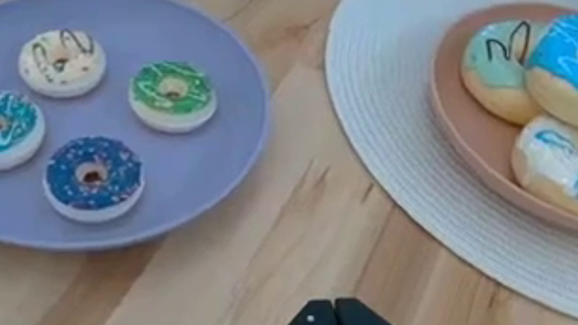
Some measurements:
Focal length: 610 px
To centre the blue donut @ [100, 153] in the frame, would a right or left pan of the camera help? Return JSON.
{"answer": "left"}
Splitting the image down the middle and listing items per half, on which half's list, left or right, does the tiny green donut @ [171, 87] not appear? Return JSON.
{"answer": "right"}
If the items were listed from top to bottom as they appear in the image, would the blue donut @ [100, 153] come after the tiny green donut @ [171, 87]? Return JSON.
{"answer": "yes"}
